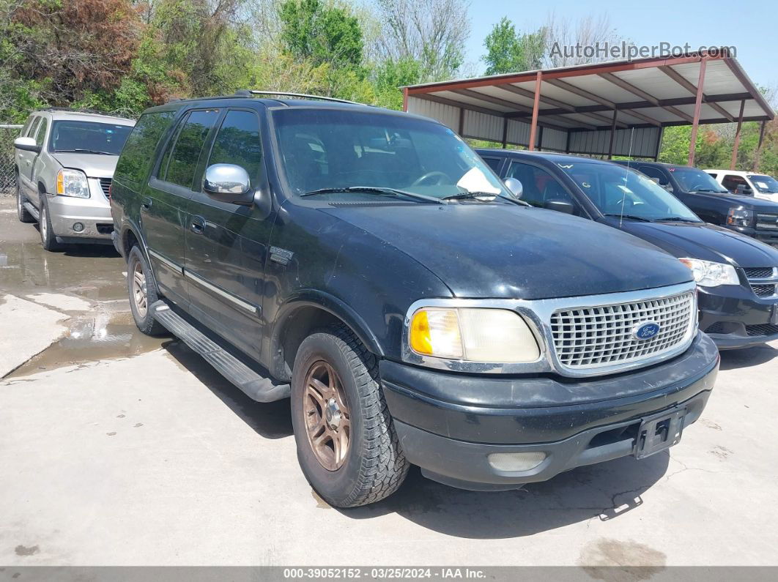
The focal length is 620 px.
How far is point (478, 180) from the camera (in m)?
4.03
